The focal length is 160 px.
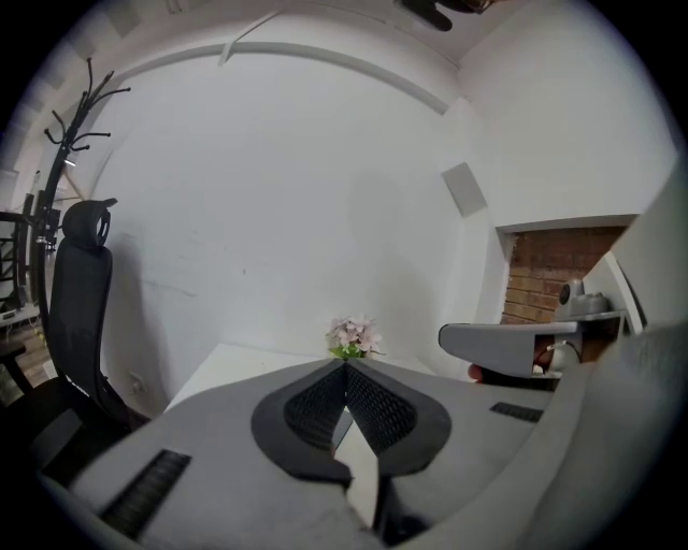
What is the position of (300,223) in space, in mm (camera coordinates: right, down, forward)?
(-154, -174, 528)

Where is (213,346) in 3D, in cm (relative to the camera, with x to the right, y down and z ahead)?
(-48.3, 26.3, 46.7)

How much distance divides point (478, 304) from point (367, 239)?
550mm

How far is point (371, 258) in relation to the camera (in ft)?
1.961

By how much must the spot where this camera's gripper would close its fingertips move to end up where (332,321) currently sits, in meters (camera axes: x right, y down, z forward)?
(-0.048, 0.093, 0.381)

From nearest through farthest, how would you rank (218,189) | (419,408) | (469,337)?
(419,408) → (469,337) → (218,189)

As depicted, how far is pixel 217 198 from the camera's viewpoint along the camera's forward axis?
1.472ft

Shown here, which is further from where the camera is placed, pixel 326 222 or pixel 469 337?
pixel 326 222

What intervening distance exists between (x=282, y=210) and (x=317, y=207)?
122 mm

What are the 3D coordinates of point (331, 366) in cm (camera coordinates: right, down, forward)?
(-0.9, 6.3, 10.1)

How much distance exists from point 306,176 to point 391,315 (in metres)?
0.623

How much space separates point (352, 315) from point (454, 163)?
93.3 centimetres

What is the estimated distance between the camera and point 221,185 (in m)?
0.448

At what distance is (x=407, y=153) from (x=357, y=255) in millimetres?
553

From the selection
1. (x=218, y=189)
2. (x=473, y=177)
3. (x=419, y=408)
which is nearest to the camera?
(x=419, y=408)

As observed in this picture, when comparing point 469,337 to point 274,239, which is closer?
point 469,337

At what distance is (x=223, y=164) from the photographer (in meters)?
0.441

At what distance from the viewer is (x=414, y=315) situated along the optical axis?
66.3 centimetres

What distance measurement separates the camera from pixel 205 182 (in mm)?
429

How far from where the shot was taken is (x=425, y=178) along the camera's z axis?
647 millimetres

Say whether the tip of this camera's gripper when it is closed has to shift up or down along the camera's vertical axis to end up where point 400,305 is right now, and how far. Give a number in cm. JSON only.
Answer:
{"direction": "down", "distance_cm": 7.4}

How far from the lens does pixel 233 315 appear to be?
0.486 metres

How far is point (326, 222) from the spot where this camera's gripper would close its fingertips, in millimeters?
505

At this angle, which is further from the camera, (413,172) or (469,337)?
(413,172)

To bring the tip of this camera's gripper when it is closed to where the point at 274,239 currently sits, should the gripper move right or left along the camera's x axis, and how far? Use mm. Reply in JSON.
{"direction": "left", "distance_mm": 245}

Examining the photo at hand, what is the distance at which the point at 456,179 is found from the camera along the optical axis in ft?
2.030

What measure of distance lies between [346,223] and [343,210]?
0.053 metres
